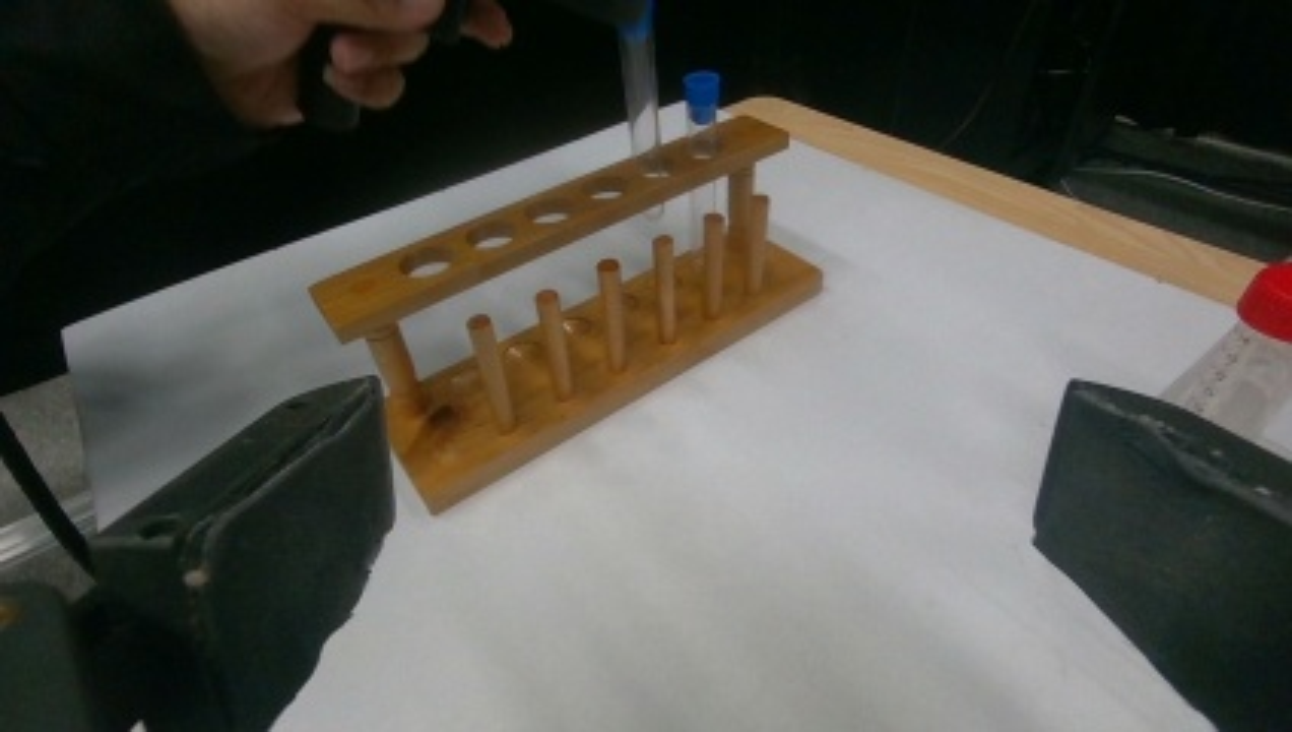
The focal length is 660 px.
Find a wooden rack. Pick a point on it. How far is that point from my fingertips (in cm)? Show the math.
Where the fingertips would meet: pixel (697, 404), depth: about 11.2 cm
Wooden rack: pixel (476, 419), depth: about 29.9 cm
Ahead = object depth - fingertip depth = 29.9 - 11.2 = 18.7 cm
Right of the fingertips: about -8.5 cm
Down from the fingertips: about 1.8 cm
Distance = sqrt(ahead^2 + right^2 + down^2) = sqrt(18.7^2 + (-8.5)^2 + 1.8^2) = 20.6 cm
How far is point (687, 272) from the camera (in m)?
0.37
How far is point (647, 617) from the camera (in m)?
0.24
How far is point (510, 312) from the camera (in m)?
0.39
